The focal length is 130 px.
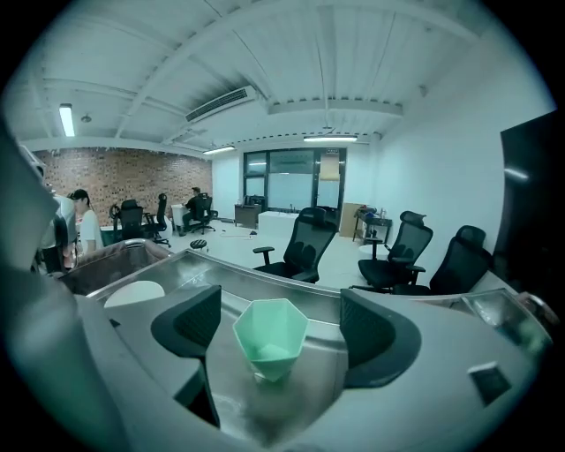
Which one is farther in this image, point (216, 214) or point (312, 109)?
point (216, 214)

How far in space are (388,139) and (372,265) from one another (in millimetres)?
2767

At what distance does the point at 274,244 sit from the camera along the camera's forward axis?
3157 mm

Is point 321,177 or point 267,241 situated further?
point 321,177

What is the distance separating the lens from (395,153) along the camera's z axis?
6.379 feet

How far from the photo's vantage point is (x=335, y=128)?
111.33 inches

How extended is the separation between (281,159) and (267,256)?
3690mm

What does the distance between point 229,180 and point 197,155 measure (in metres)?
1.496

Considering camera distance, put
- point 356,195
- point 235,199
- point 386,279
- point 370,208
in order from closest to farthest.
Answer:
point 386,279, point 370,208, point 356,195, point 235,199

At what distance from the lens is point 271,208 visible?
4.612 m

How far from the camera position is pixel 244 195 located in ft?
15.690

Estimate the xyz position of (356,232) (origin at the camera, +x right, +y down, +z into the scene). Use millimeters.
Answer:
(2067, 203, 3239)

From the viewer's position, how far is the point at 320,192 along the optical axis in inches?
155.04

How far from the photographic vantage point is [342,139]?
96.37 inches

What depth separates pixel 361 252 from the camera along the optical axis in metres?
1.826

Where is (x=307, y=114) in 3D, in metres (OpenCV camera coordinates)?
(0.623, -2.322, 2.304)

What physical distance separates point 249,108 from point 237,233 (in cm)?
304.2
